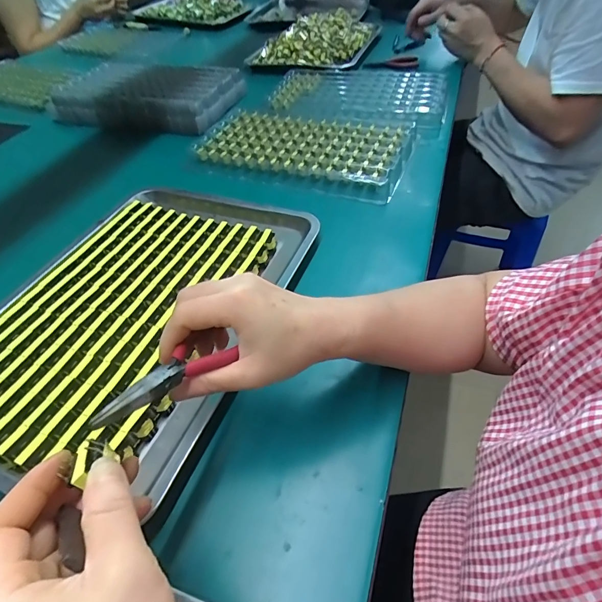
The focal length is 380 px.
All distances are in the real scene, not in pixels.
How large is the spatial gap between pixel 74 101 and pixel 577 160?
1.05 meters

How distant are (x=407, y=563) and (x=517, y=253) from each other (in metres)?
1.21

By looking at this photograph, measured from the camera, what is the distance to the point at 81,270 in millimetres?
440

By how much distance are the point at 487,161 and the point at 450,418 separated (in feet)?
2.16

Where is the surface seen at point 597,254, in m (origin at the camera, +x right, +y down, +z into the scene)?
(0.184, -0.029, 0.234)

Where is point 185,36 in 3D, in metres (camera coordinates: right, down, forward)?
(-0.364, -0.832, 1.189)

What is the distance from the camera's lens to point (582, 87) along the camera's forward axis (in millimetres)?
652

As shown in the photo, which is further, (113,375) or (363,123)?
(363,123)

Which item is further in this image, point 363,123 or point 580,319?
point 363,123

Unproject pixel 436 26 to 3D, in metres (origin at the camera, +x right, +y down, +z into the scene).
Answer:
(0.297, -0.603, 0.832)

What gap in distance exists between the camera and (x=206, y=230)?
0.47 meters

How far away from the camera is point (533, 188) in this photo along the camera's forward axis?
88.4 cm

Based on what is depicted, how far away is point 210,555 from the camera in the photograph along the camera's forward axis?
0.26m

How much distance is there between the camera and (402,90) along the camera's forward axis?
719 mm

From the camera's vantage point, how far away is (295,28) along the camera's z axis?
961mm

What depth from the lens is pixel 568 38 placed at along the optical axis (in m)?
0.64

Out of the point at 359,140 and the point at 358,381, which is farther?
the point at 359,140

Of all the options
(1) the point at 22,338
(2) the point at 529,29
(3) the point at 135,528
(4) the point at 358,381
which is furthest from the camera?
(2) the point at 529,29

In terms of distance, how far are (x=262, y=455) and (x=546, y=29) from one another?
84.8cm

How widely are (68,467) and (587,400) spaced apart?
0.913 feet

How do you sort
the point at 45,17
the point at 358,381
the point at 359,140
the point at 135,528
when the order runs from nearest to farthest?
the point at 135,528 → the point at 358,381 → the point at 359,140 → the point at 45,17

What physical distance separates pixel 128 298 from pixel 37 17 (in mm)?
1413

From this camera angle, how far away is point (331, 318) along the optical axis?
0.26m
